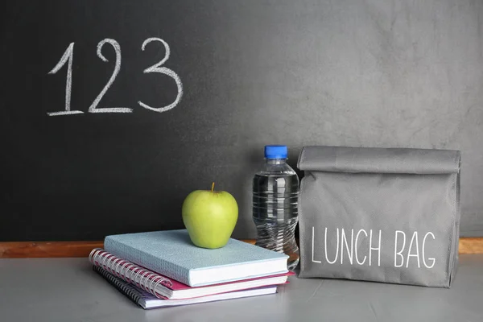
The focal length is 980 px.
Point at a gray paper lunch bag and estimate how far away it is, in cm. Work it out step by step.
Pixel: (379, 214)
Opposite edges: (299, 204), (458, 224)
Apparent size = √((458 - 299)² + (224 - 204)²) = 160 px
Actual size ≈ 22.6 cm
Depth = focal length · actual size / apparent size = 980 · 22.6 / 160 = 138.4 cm
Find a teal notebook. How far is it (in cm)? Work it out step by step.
Pixel: (196, 258)
Opposite edges: (104, 245), (286, 270)
Apparent size = √((286 - 104)² + (270 - 245)²) = 184 px
Actual size ≈ 24.7 cm
Depth = focal length · actual size / apparent size = 980 · 24.7 / 184 = 131.6 cm
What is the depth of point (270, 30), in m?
1.538
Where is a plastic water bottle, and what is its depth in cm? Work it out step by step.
Pixel: (277, 204)
Opposite edges: (272, 146), (288, 268)
Apparent size = √((288 - 272)² + (268 - 146)²) = 123 px
Actual size ≈ 19.1 cm
Depth = focal length · actual size / apparent size = 980 · 19.1 / 123 = 152.2 cm
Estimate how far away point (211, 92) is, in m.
1.543
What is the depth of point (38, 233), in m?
1.545
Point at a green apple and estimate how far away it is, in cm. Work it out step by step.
Pixel: (210, 217)
Opposite edges: (211, 248), (213, 183)
Apparent size = √((213 - 211)² + (248 - 183)²) = 65 px
Actual size ≈ 9.0 cm
Depth = focal length · actual size / apparent size = 980 · 9.0 / 65 = 135.7 cm
